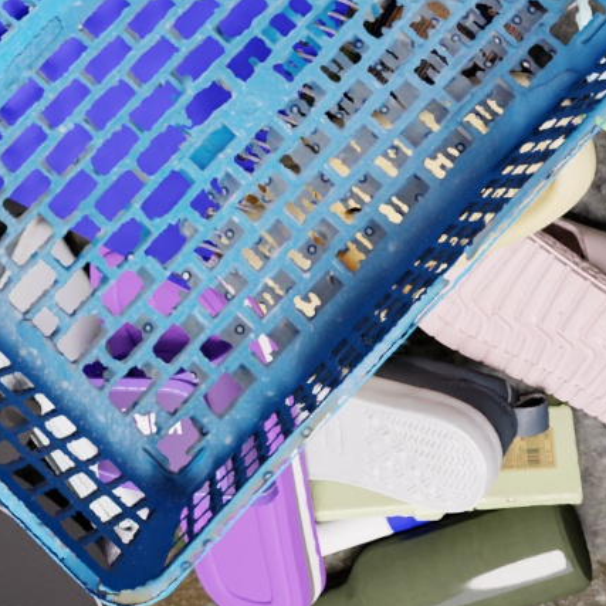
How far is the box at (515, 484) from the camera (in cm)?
83.3
